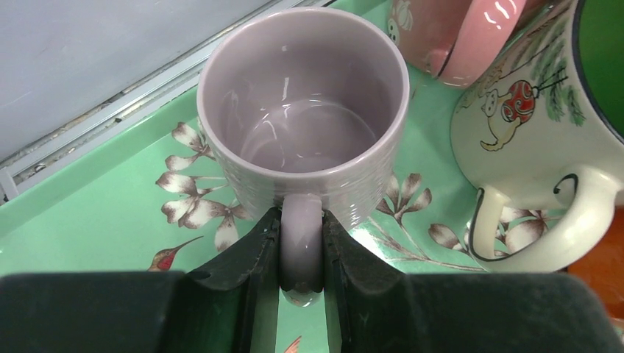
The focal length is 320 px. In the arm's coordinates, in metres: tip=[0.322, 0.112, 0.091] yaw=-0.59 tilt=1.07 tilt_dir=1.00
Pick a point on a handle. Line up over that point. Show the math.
Handle: at (302, 211)
Where the gripper would land: (301, 217)
Gap right in the image: about 0.001 m
Gap up in the image: about 0.000 m
Image right, in the arm's axes = (cos(yaw), sin(yaw)) = (cos(-0.59), sin(-0.59)) = (0.831, -0.556)
Image up, in the arm's axes = (-sin(yaw), cos(yaw)) = (0.556, 0.831)
Move = gap right * image right + gap up * image up = 0.001 * (0.831, -0.556) + 0.000 * (0.556, 0.831) = (0.001, -0.001) m
Target = tip + move = (0.322, 0.112) + (0.001, -0.001) = (0.323, 0.111) m
Length of the move = sqrt(0.001^2 + (-0.001)^2) = 0.001 m
Lined up before the move (within 0.02 m)? 0.001 < 0.02, so yes
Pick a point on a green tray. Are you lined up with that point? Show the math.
Green tray: at (85, 223)
Where the gripper would land: (301, 217)
Gap right in the image: about -0.156 m
Gap up in the image: about 0.000 m
Image right, in the arm's axes = (cos(yaw), sin(yaw)) = (cos(-0.59), sin(-0.59)) = (0.831, -0.556)
Image up, in the arm's axes = (-sin(yaw), cos(yaw)) = (0.556, 0.831)
Move = gap right * image right + gap up * image up = -0.156 * (0.831, -0.556) + 0.000 * (0.556, 0.831) = (-0.130, 0.087) m
Target = tip + move = (0.322, 0.112) + (-0.130, 0.087) = (0.192, 0.199) m
Length of the move = sqrt((-0.130)^2 + 0.087^2) = 0.156 m
Lined up (within 0.02 m)? 0.156 >= 0.02, so no
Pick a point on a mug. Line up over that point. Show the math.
Mug: at (304, 88)
Where the gripper would land: (301, 217)
Gap right in the image: about 0.000 m
Gap up in the image: about 0.070 m
Image right, in the arm's axes = (cos(yaw), sin(yaw)) = (cos(-0.59), sin(-0.59)) = (0.831, -0.556)
Image up, in the arm's axes = (-sin(yaw), cos(yaw)) = (0.556, 0.831)
Move = gap right * image right + gap up * image up = 0.000 * (0.831, -0.556) + 0.070 * (0.556, 0.831) = (0.039, 0.058) m
Target = tip + move = (0.322, 0.112) + (0.039, 0.058) = (0.361, 0.170) m
Length of the move = sqrt(0.039^2 + 0.058^2) = 0.070 m
Lined up before the move (within 0.02 m)? 0.070 >= 0.02, so no
